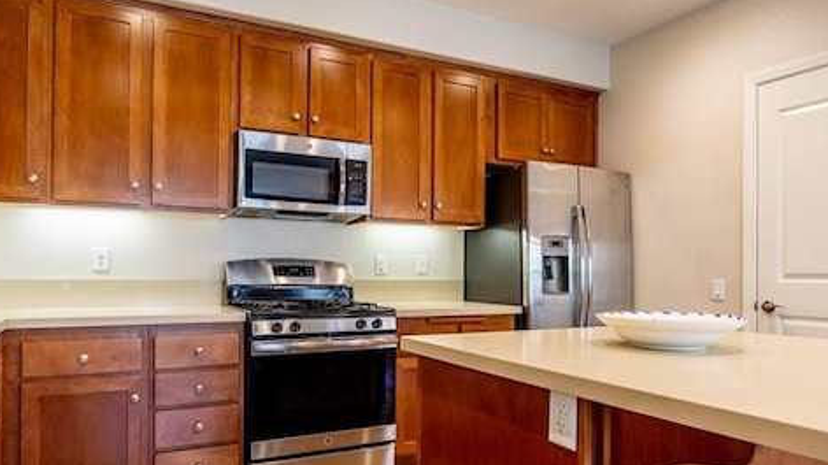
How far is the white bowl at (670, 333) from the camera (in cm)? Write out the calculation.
Opposite edges: (596, 317), (745, 323)
Real span ≈ 33.2 cm
Apparent span = √((745 − 596)² + (323 − 317)²) = 149 px
Focal length ≈ 590 px
Distance = focal length × real span / apparent span = 590 × 33.2 / 149 = 131.5 cm
